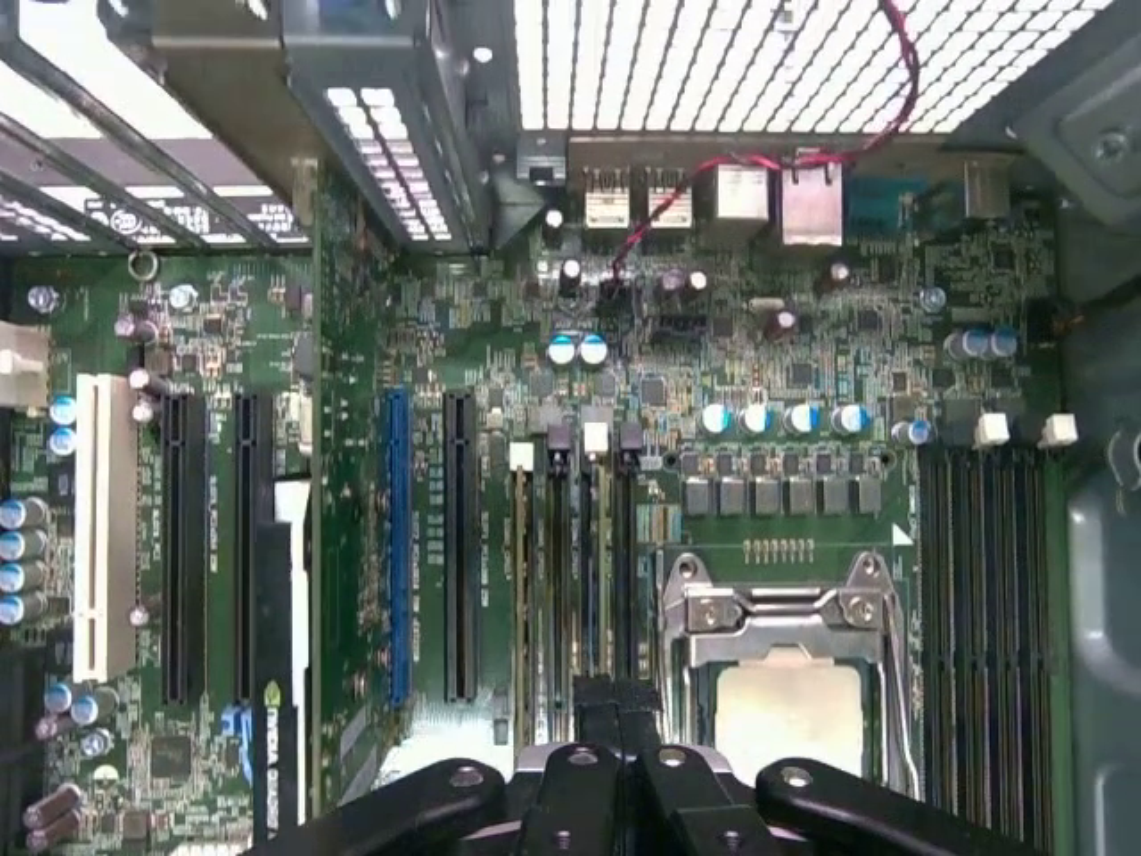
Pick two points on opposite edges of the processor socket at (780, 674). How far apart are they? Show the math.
Actual size ≈ 7.5 cm
Opposite edges: (660, 674), (908, 674)
Apparent size = 908 − 660 = 248 px
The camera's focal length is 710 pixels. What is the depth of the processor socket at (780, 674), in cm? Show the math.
Depth = focal length × actual size / apparent size = 710 × 7.5 / 248 = 21.5 cm
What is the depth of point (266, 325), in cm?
21.3
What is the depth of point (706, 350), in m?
0.22
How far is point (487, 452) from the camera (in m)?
0.21
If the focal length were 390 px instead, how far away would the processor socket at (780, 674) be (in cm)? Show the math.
Depth = focal length × actual size / apparent size = 390 × 7.5 / 248 = 11.8 cm
